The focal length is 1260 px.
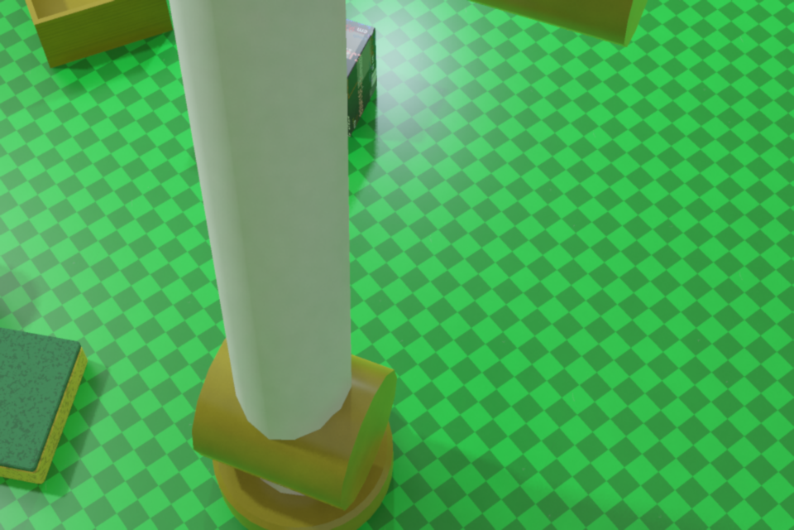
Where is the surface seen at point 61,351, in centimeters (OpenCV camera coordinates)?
(-26.1, 6.7, 97.8)

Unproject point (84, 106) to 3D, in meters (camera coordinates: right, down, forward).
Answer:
(-0.283, -0.144, 1.142)

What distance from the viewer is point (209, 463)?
963 millimetres

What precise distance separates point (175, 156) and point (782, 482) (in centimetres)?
57.5

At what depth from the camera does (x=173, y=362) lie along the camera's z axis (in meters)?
1.008

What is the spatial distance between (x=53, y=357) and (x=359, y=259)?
26.0 cm

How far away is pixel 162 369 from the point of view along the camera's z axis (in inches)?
39.54

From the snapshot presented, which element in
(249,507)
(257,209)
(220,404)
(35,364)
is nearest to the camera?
(257,209)

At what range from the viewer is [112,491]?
95.2 cm

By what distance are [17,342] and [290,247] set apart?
1.351 ft

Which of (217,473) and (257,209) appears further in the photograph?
(217,473)

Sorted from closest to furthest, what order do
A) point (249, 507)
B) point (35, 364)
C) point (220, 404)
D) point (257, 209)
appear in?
1. point (257, 209)
2. point (220, 404)
3. point (249, 507)
4. point (35, 364)

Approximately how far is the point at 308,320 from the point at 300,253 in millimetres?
67

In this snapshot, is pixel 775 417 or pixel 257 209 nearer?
pixel 257 209

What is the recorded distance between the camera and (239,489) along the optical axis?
3.002 ft

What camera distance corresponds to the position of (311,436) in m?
0.829

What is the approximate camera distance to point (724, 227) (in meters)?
1.072

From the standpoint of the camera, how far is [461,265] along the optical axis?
3.455 feet

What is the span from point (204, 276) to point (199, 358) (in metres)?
0.077

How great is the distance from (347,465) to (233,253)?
215 mm

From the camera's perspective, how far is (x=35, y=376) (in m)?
0.967

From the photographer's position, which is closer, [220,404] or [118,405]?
[220,404]

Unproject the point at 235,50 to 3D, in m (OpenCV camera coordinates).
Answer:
(-0.069, -0.091, 0.538)
